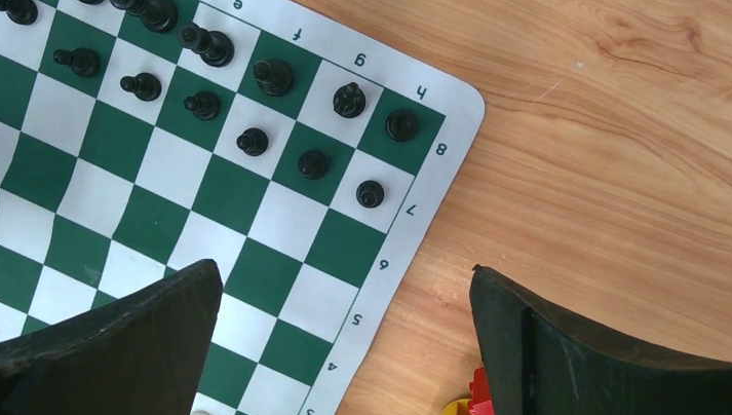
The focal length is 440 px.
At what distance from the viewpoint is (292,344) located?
0.886ft

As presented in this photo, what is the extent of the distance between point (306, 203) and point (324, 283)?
1.92 inches

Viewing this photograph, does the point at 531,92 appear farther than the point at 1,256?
No

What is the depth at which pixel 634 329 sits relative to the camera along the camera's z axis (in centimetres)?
25.9

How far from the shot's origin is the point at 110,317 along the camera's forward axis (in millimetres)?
92

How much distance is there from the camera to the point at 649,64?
0.773ft

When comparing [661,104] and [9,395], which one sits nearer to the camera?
[9,395]

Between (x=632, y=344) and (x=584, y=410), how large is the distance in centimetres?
1.7

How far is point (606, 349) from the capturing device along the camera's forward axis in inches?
2.91

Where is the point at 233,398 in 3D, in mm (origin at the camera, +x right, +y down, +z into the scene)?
(-85, 123, 278)

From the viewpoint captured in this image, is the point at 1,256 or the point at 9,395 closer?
the point at 9,395

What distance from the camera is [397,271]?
0.26 metres

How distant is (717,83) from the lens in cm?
23.5

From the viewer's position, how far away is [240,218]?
259 millimetres

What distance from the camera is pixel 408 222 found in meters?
0.25

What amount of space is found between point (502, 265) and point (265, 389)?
0.17 m

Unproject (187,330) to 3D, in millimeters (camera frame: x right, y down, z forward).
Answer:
(-49, 33, 118)

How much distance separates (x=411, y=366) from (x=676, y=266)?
0.539ft

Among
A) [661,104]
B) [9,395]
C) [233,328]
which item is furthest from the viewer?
[233,328]

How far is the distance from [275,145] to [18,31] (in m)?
0.16

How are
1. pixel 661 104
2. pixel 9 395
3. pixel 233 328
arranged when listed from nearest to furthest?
pixel 9 395, pixel 661 104, pixel 233 328

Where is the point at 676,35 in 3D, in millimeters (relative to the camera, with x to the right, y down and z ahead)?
(162, -90, 233)

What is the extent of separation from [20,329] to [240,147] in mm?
198
